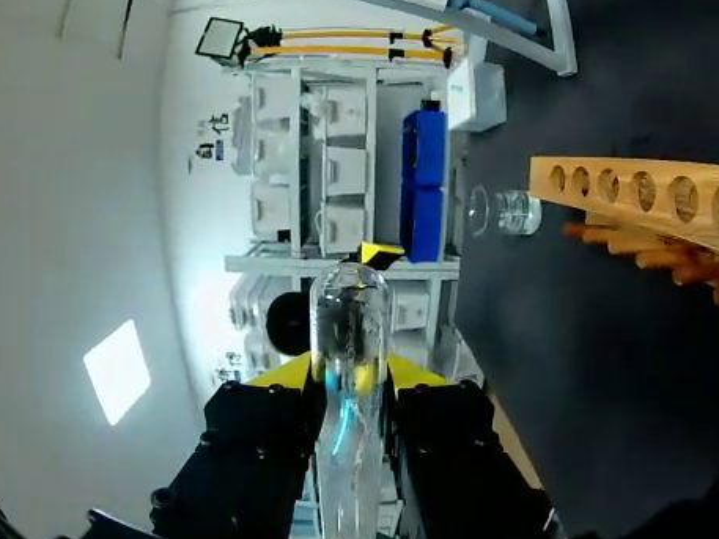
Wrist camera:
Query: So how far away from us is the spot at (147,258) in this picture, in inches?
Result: 88.1 inches
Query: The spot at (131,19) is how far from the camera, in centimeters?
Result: 141.0 centimeters
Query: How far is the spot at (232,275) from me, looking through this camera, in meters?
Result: 2.531 meters
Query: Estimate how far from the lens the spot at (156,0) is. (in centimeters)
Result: 157.9 centimeters
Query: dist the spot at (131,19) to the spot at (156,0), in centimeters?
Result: 38.8 centimeters
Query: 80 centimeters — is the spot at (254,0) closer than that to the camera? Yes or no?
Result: no
